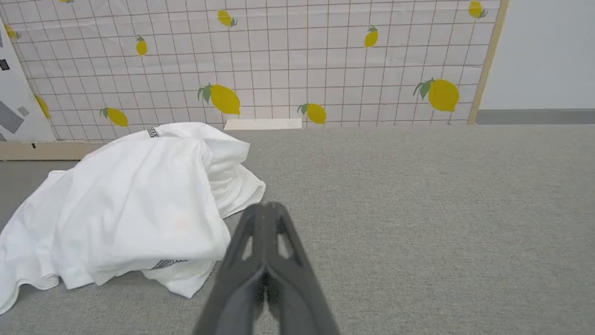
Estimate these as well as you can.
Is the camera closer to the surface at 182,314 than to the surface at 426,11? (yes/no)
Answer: yes
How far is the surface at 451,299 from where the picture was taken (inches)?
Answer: I'd say 9.7 inches.
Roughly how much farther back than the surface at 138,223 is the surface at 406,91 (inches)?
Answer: It's 28.2 inches deeper.
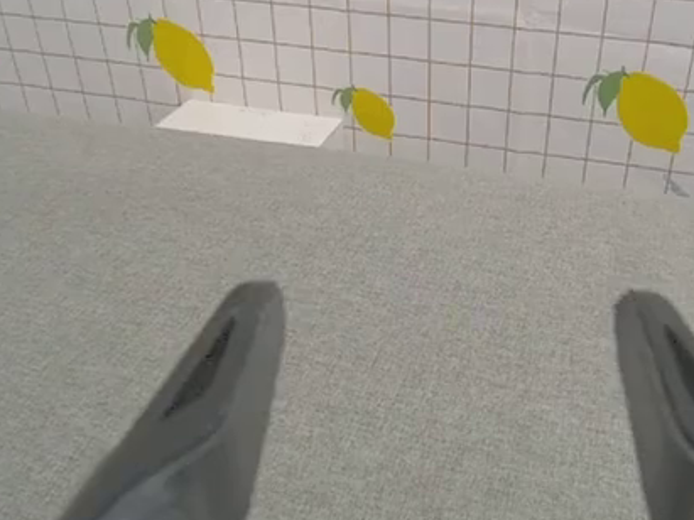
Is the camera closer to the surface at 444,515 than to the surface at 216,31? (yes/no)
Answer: yes
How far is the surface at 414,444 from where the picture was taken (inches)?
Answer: I'd say 11.5 inches.
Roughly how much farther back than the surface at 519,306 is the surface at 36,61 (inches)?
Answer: It's 31.1 inches deeper.
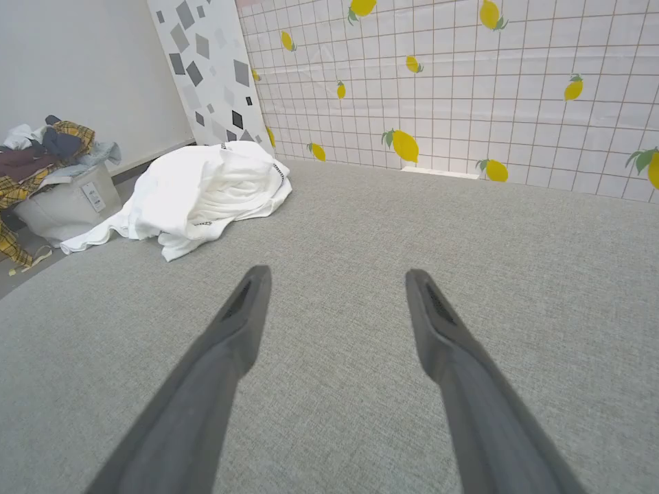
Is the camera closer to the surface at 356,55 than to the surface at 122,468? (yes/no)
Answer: no
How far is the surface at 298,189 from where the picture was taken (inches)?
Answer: I'd say 17.1 inches.
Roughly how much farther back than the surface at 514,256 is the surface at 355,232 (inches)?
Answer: It's 2.5 inches deeper.
